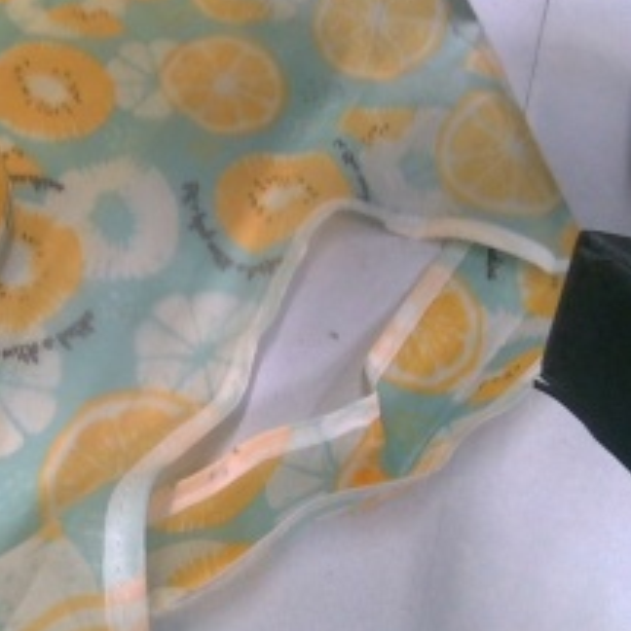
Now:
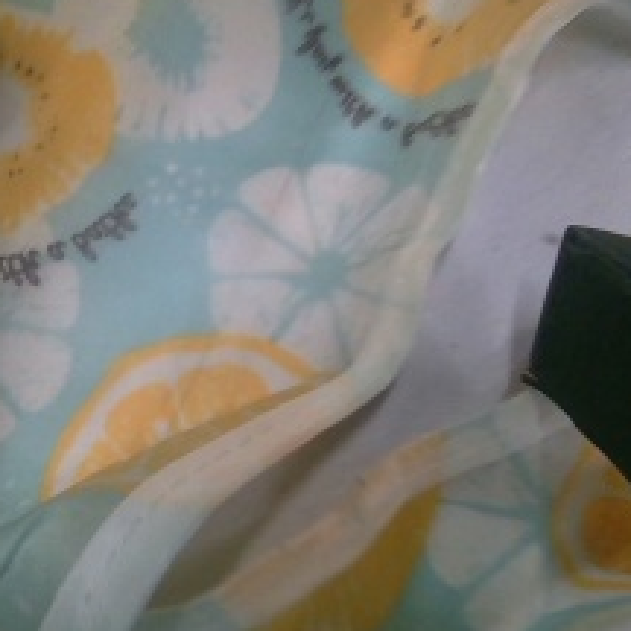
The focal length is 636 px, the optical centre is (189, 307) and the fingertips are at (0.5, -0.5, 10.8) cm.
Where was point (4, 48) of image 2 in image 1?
[16, 225]
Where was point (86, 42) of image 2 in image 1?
[64, 222]
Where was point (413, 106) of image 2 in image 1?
[253, 258]
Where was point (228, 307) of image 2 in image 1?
[147, 375]
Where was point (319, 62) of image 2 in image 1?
[201, 234]
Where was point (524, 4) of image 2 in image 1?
[310, 204]
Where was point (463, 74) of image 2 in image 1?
[278, 240]
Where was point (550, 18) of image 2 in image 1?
[320, 213]
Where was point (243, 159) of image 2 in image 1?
[156, 290]
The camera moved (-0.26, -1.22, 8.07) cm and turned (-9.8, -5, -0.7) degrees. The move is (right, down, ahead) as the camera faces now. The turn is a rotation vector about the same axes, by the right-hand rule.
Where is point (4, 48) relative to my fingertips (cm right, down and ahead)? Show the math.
Match in image 1: (16, 225)
Lens distortion: small
Corrected for the turn = (16, 225) rotated by (9.8, 5, 0.7) degrees = (71, 112)
Shift in x = 71 - 4 = 67 px
Pixels from centre = 71 - 189 = -118 px
Depth = (focal length * move right - pixels from centre * move ahead) / shift = (636 * (-0.26) - (-118) * 8.07) / 67 = (-165.36 - (-952.26)) / 67 = 786.9 / 67 = 11.7 cm
Right of the camera = (x - centre x) * depth / focal length = (4 - 189) * 11.7 / 636 = -3.4 cm
Down from the camera = (y - centre y) * depth / focal length = (48 - 307) * 11.7 / 636 = -4.8 cm
From the fingertips = (right, down, depth) - fingertips = (-3.4, -4.8, 11.7) - (0.5, -0.5, 10.8) = (-3.9, -4.3, 0.9) cm
Between the fingers? no
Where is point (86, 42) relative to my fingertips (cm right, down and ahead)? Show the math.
Match in image 1: (64, 222)
Lens distortion: small
Corrected for the turn = (64, 222) rotated by (9.8, 5, 0.7) degrees = (119, 108)
Shift in y = 108 - 42 = 66 px
Pixels from centre = 108 - 307 = -199 px
Depth = (focal length * move down - pixels from centre * move ahead) / shift = (636 * (-1.22) - (-199) * 8.07) / 66 = (-775.92 - (-1605.93)) / 66 = 830.01 / 66 = 12.6 cm
Right of the camera = (x - centre x) * depth / focal length = (86 - 189) * 12.6 / 636 = -2.0 cm
Down from the camera = (y - centre y) * depth / focal length = (42 - 307) * 12.6 / 636 = -5.2 cm
From the fingertips = (right, down, depth) - fingertips = (-2.0, -5.2, 12.6) - (0.5, -0.5, 10.8) = (-2.5, -4.7, 1.8) cm
Between the fingers? no
